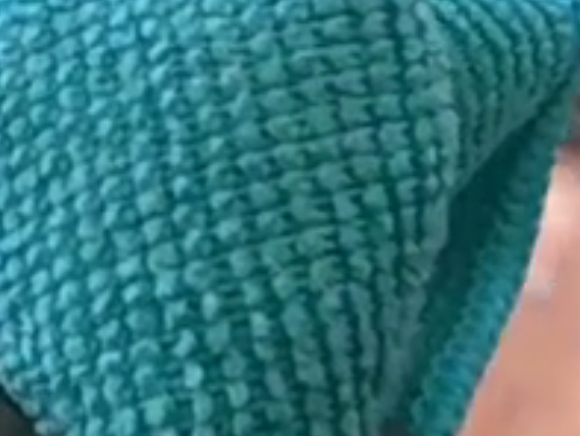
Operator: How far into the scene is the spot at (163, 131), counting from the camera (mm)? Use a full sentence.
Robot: Judging by eye, the spot at (163, 131) is 72 mm from the camera.
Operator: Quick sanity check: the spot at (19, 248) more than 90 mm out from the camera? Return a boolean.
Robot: false
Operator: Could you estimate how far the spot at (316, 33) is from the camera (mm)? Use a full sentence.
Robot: The distance from the camera to the spot at (316, 33) is 75 mm.
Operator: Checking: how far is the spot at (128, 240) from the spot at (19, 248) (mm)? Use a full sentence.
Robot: The spot at (19, 248) lies at a distance from the spot at (128, 240) of about 9 mm.
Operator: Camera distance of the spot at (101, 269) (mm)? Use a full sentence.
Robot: The photo places the spot at (101, 269) at a depth of 70 mm.
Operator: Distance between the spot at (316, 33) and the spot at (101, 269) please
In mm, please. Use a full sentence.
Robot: The spot at (101, 269) lies at a distance from the spot at (316, 33) of about 24 mm.
